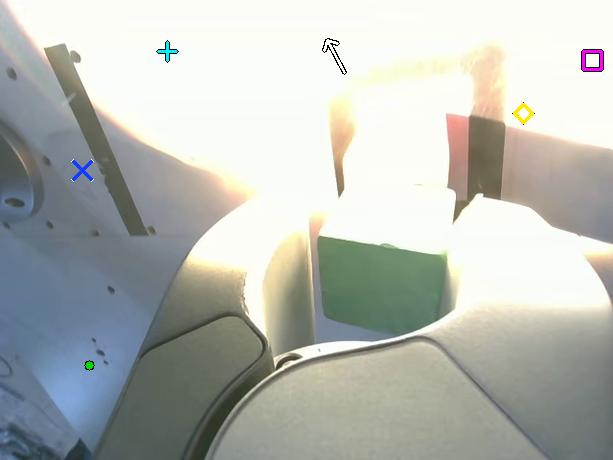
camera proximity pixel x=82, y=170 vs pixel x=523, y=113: Pixel x=523, y=113.
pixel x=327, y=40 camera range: 203 millimeters.
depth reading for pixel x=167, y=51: 232 millimeters.
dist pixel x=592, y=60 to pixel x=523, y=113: 34 millimeters.
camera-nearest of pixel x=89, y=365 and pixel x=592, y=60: Pixel x=592, y=60.
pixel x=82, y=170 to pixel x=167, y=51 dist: 133 millimeters.
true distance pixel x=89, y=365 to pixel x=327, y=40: 468 millimeters.
